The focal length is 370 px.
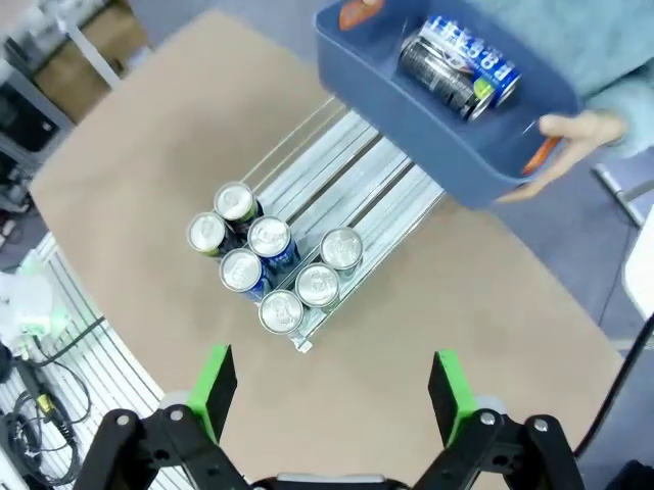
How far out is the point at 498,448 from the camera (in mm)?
86

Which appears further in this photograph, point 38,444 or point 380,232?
point 38,444

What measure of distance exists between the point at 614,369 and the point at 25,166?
2.317 m

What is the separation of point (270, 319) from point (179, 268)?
0.246m

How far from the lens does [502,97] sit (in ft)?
1.238

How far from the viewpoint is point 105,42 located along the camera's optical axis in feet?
4.353

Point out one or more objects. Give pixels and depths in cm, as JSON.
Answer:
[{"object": "rack", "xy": [369, 175], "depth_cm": 59.7}]

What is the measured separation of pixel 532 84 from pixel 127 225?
0.672 metres

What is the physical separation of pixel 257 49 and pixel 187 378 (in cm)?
63.9

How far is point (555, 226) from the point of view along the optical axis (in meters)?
1.527

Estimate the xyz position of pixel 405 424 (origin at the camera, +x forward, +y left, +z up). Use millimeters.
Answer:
(524, -124, -262)

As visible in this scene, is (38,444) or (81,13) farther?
(81,13)

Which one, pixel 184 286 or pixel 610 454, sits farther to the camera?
pixel 610 454

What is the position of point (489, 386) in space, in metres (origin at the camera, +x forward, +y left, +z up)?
(0.530, -0.266, -0.211)

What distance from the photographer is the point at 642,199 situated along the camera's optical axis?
148.4 centimetres

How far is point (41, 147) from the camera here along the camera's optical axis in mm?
1380

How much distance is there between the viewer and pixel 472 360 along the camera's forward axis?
1.769 feet

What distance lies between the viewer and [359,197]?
0.589 metres
